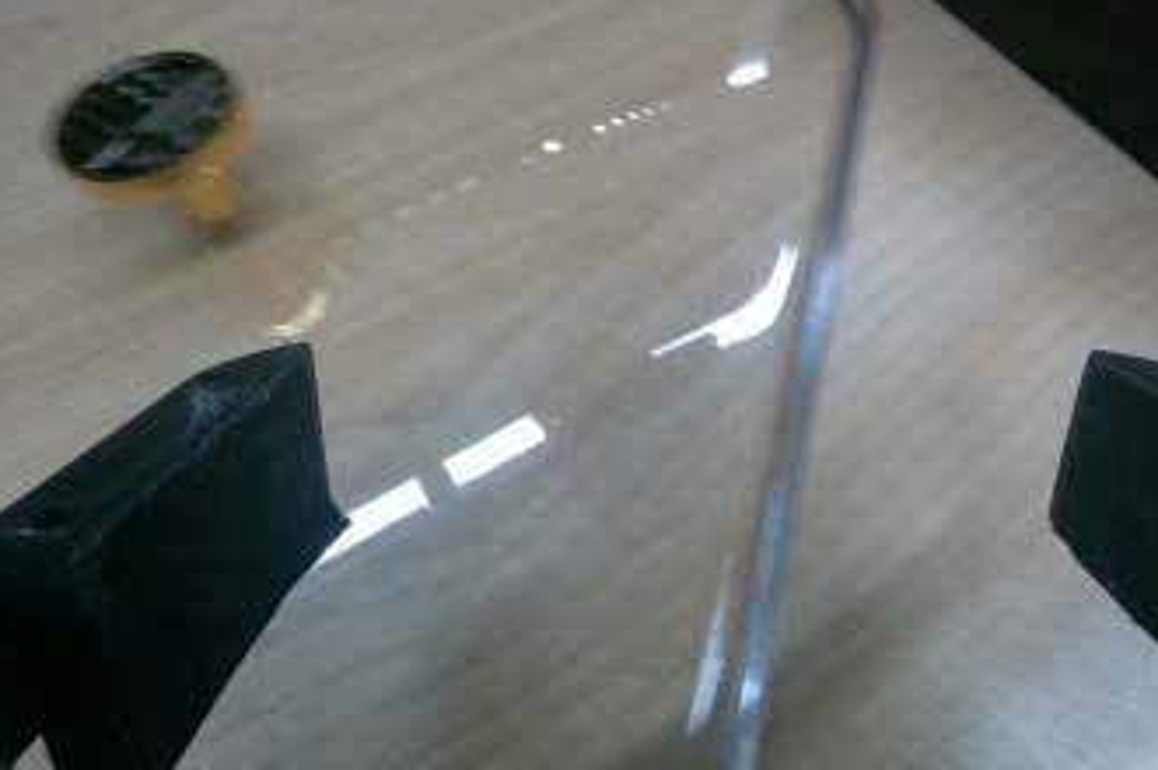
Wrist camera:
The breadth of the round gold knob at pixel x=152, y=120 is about 0.03 m.
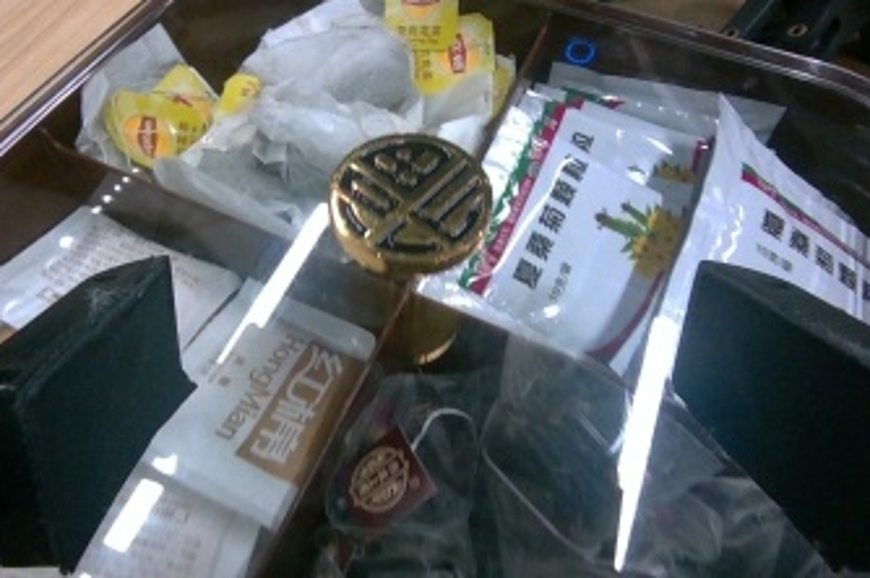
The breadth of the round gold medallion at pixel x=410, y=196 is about 0.03 m.
